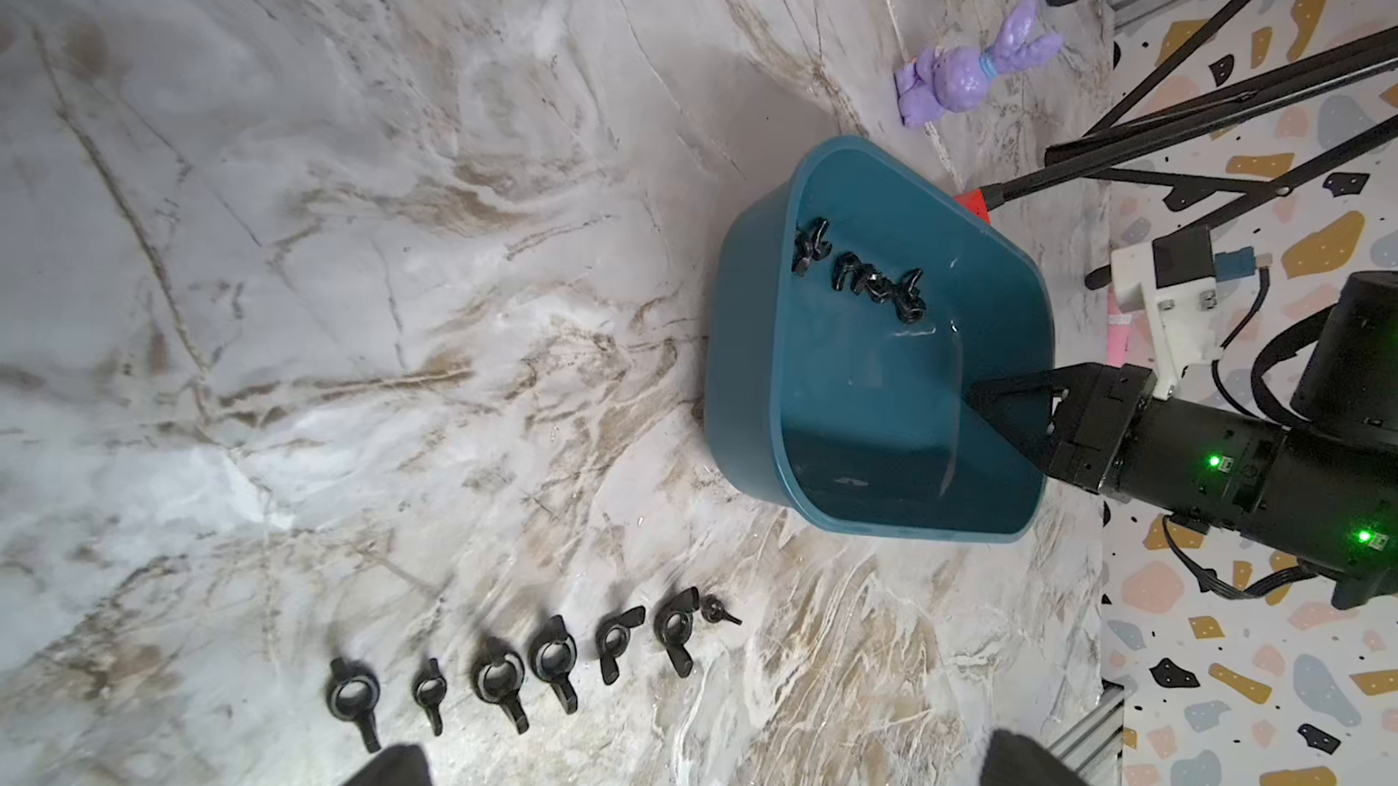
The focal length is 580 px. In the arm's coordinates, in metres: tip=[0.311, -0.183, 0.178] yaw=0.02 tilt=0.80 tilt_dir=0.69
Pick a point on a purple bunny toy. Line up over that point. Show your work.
Purple bunny toy: at (943, 83)
Where the gripper would land: (446, 583)
Error right in the picture ≈ 0.276 m
Error up in the picture ≈ 0.256 m
Picture right, in the arm's axes = (cos(yaw), sin(yaw)) = (cos(0.02), sin(0.02)) = (1.000, 0.020)
Picture up, in the arm's axes = (-sin(yaw), cos(yaw)) = (-0.020, 1.000)
Move = error right · picture right + error up · picture up = 0.276 · (1.000, 0.020) + 0.256 · (-0.020, 1.000) = (0.271, 0.262) m
New position = tip + move = (0.311, -0.183) + (0.271, 0.262) = (0.582, 0.079) m
Distance to move = √(0.271² + 0.262²) = 0.377 m
Lined up before moving (within 0.02 m)? 0.377 ≥ 0.02, so no
